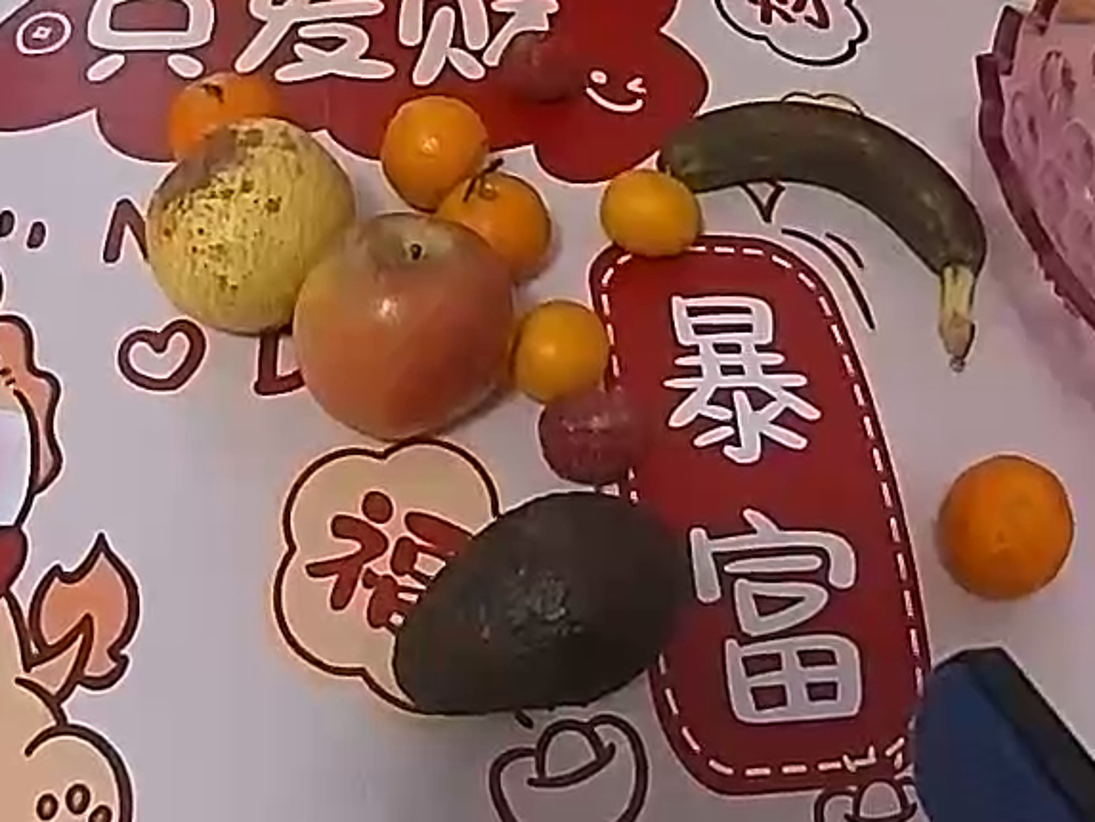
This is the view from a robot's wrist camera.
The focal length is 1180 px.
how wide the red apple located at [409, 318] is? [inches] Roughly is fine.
3 in.

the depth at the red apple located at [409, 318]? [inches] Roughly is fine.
13 in.

